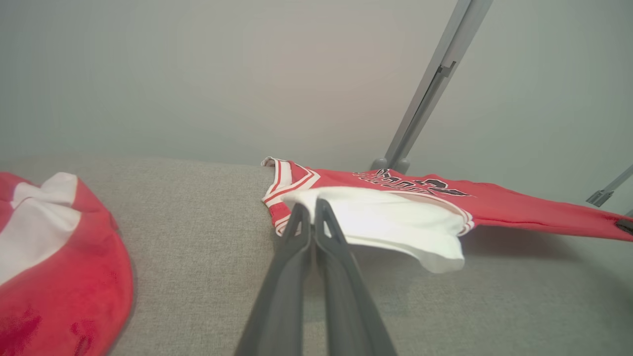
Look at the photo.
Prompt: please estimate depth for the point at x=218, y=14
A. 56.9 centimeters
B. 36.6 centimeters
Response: B.

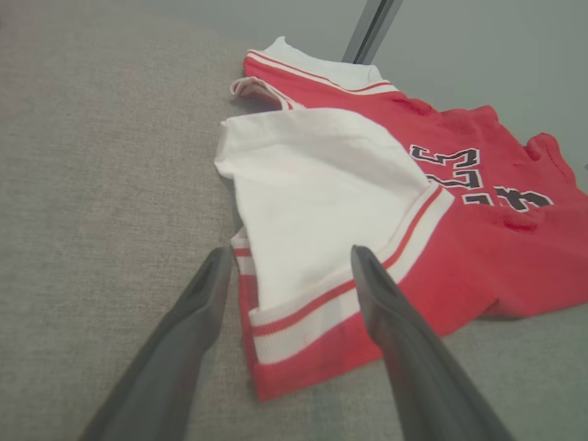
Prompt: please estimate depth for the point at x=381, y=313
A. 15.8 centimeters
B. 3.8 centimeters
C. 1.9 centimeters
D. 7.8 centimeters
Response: D.

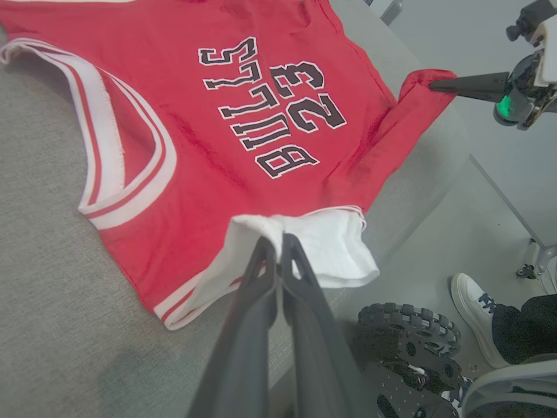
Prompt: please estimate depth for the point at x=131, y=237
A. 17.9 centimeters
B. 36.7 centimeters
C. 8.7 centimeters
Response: A.

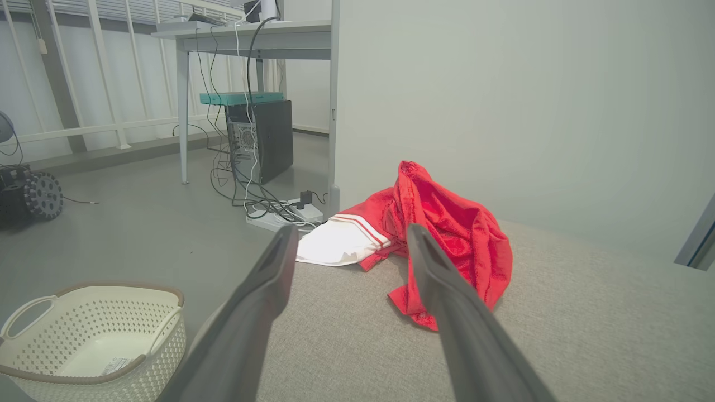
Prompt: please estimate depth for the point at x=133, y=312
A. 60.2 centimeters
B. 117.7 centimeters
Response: A.

